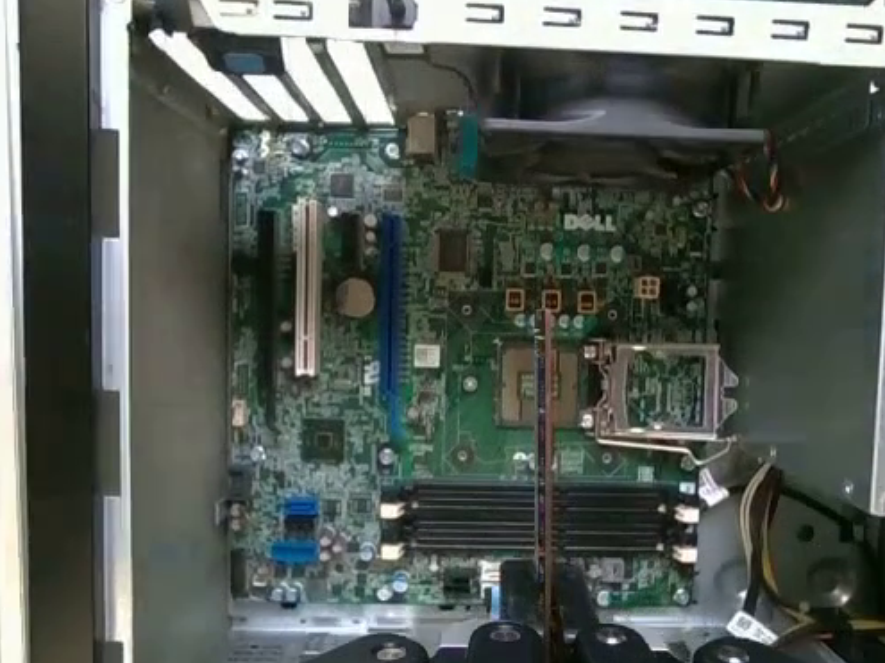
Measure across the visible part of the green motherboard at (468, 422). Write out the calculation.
True size ≈ 21.8 cm
Edges: (466, 601), (471, 181)
Size in pixels = √((471 − 466)² + (601 − 181)²) = 420 px
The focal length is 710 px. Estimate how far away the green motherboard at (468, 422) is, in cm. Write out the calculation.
Distance from the camera = focal length × true size / size in pixels = 710 × 21.8 / 420 = 36.9 cm
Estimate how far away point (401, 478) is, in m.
0.368
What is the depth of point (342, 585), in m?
0.371
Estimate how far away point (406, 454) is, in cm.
36.8
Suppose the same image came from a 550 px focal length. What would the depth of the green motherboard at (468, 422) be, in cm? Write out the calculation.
Distance from the camera = focal length × true size / size in pixels = 550 × 21.8 / 420 = 28.5 cm
